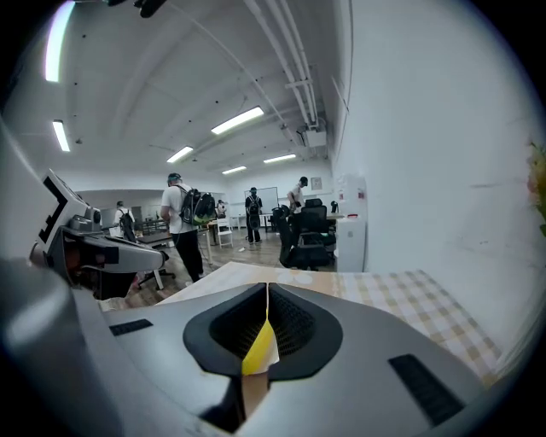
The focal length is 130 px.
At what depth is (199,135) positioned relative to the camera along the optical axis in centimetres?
315.7

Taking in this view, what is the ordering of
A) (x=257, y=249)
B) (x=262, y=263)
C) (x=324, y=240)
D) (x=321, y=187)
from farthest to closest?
(x=321, y=187), (x=257, y=249), (x=262, y=263), (x=324, y=240)

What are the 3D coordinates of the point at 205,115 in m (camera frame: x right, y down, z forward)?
(-1.638, -2.526, 2.490)

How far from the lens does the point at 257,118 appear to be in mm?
2812

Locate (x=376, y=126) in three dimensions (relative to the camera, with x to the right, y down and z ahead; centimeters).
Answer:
(72.2, -62.0, 62.1)

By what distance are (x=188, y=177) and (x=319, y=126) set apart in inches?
185.18

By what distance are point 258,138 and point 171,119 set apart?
256.6 centimetres

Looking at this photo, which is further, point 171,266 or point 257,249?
point 257,249

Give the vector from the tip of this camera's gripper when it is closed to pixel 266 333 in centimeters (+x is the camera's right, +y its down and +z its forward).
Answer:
(-0.3, 20.9, 12.5)

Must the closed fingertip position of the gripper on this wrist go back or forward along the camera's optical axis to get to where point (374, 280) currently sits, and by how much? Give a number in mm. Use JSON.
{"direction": "forward", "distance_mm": 242}

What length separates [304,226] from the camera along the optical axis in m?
2.410

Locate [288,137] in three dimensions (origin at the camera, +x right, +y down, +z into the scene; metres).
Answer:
(0.586, -2.648, 3.866)

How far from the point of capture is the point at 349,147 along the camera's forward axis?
150.9 centimetres

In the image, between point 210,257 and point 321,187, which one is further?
point 321,187

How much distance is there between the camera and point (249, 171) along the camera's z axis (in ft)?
17.311

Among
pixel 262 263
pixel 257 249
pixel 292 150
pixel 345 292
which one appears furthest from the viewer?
pixel 292 150

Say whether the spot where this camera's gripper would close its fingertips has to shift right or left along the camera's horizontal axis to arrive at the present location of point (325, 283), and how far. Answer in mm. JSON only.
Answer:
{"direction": "right", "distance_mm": 195}

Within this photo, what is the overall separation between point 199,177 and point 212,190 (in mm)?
792

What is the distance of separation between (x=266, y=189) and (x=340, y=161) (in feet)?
7.932

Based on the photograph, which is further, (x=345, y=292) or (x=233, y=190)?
(x=233, y=190)

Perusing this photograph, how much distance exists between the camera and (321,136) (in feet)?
9.770

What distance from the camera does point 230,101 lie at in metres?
2.224

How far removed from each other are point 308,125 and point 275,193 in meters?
2.197

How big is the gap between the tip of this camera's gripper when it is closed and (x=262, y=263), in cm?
242.3

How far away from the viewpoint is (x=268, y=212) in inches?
166.24

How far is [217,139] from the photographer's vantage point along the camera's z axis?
138.35 inches

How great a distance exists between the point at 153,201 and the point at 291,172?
540.6 cm
